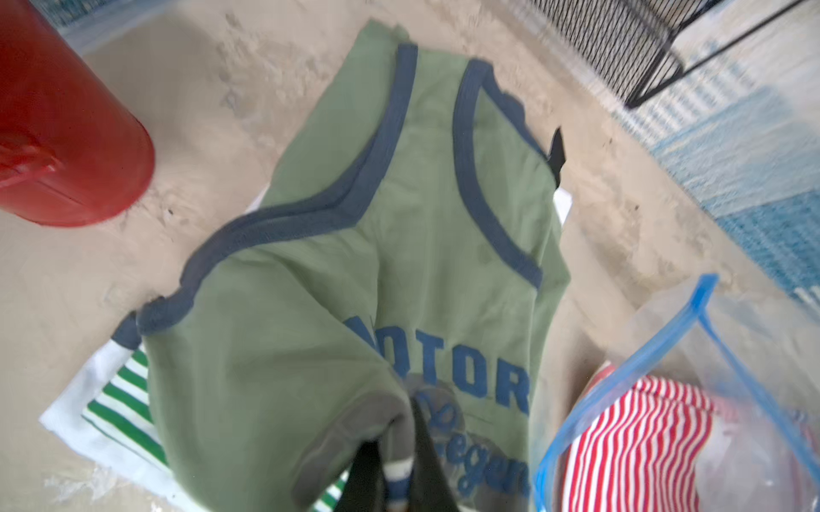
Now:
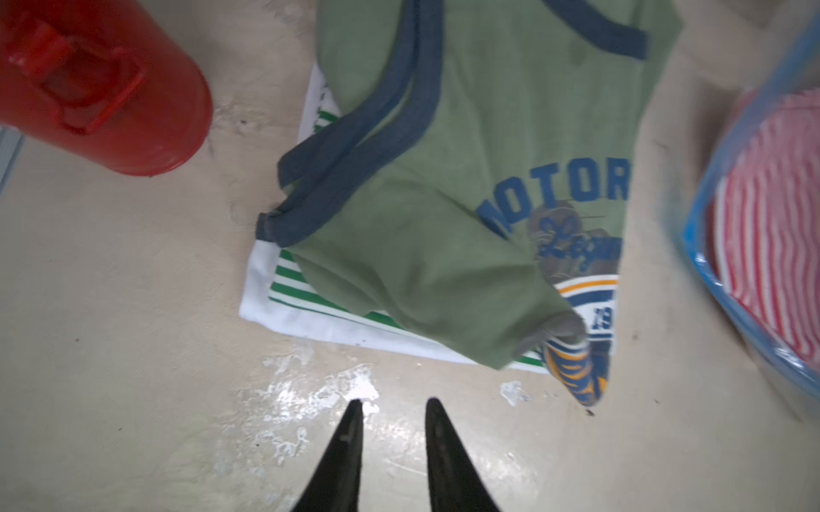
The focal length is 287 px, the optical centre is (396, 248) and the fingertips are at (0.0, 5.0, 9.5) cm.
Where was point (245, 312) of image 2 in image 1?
[47, 419]
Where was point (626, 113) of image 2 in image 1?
[523, 325]
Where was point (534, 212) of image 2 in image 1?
[410, 376]
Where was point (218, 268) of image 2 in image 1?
[58, 347]
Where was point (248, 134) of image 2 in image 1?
[169, 224]
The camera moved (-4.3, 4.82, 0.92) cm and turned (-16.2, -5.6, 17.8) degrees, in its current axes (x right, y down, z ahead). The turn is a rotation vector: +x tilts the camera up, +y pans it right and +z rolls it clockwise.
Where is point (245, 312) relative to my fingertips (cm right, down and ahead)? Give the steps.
Same point in image 1: (47, 419)
Lens distortion: small
Corrected for the turn = (47, 419) rotated by (16.2, 5.6, -17.8) degrees = (191, 384)
Disparity in y = 384 - 312 = 72 px
Pixels from centre = 384 - 248 = 136 px
Depth = (focal length · move down - pixels from centre · move ahead) / disparity = (287 · 4.82 - 136 · 0.92) / 72 = (1383.34 - 125.12) / 72 = 1258.22 / 72 = 17.5 cm
Right of the camera ≈ -9.2 cm
Down from the camera ≈ 3.7 cm
From the fingertips = (right, down, depth) - fingertips = (-9.2, 3.7, 17.5) - (0.0, 5.0, 9.5) = (-9.2, -1.3, 8.0) cm
If I closed now, would that point be between the fingertips? no
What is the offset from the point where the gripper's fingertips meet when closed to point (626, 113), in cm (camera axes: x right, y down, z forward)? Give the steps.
Same point in image 1: (523, 325)
Lens distortion: small, but non-square pixels can throw off triangulation
Estimated depth ≈ 19.2 cm
Right of the camera ≈ 15.5 cm
Down from the camera ≈ -8.5 cm
From the fingertips = (right, down, depth) - fingertips = (15.5, -8.5, 19.2) - (0.0, 5.0, 9.5) = (15.5, -13.5, 9.7) cm
If I closed now, would that point be between the fingertips? no
